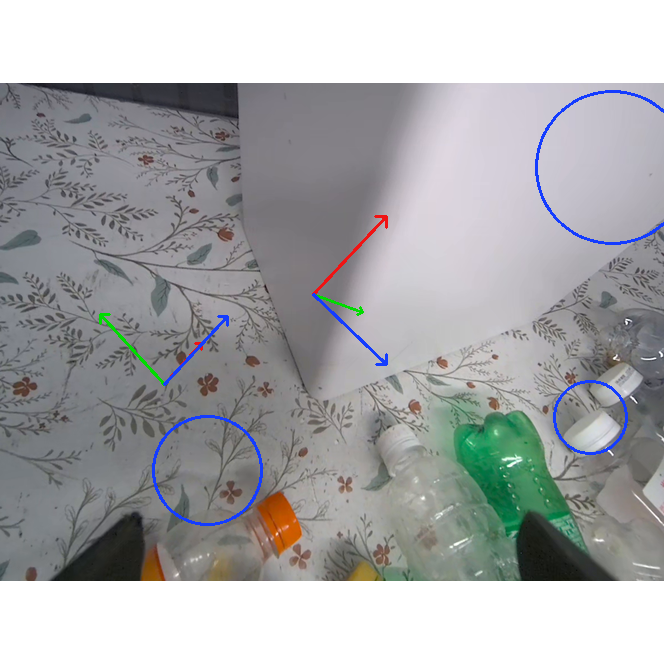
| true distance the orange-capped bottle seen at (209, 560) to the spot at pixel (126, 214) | 30.3 centimeters |
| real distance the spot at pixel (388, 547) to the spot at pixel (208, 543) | 13.2 centimeters |
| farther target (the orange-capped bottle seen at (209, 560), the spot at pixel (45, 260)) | the spot at pixel (45, 260) |
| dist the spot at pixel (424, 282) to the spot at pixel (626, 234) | 18.5 centimeters |
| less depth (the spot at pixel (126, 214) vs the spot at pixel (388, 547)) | the spot at pixel (388, 547) |
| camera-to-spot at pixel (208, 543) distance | 20.8 centimeters |
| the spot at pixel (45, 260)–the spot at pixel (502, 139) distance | 36.4 centimeters |
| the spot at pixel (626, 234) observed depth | 26.9 centimeters |
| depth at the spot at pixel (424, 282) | 19.4 centimeters |
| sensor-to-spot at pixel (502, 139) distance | 12.2 centimeters |
